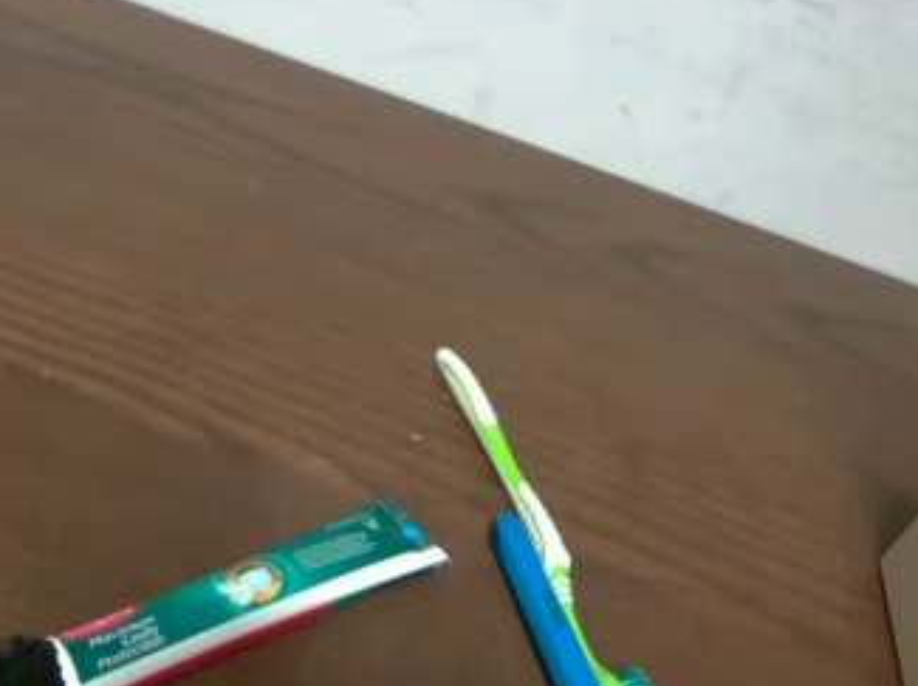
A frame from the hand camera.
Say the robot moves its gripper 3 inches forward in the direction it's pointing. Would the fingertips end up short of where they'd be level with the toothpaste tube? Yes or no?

yes

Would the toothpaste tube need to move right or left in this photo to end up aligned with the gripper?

right

